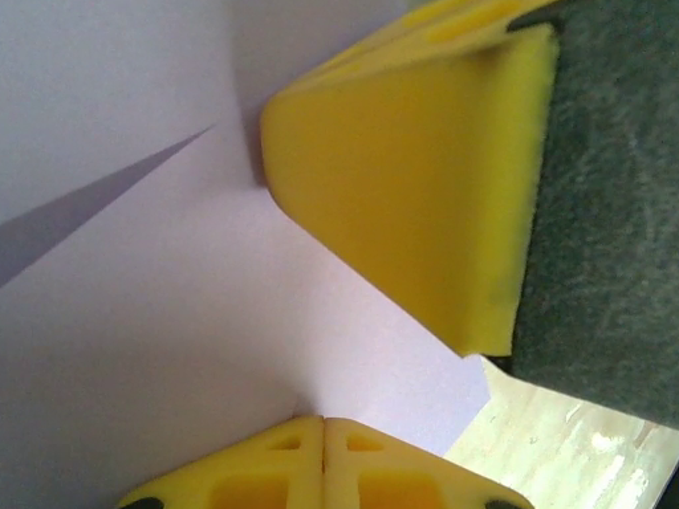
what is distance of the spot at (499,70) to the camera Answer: approximately 4.2 cm
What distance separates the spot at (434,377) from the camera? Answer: approximately 11.6 cm
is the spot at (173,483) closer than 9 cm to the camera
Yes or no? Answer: yes
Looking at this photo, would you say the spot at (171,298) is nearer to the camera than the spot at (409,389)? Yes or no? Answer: yes
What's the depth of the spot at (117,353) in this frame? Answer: approximately 6.6 cm
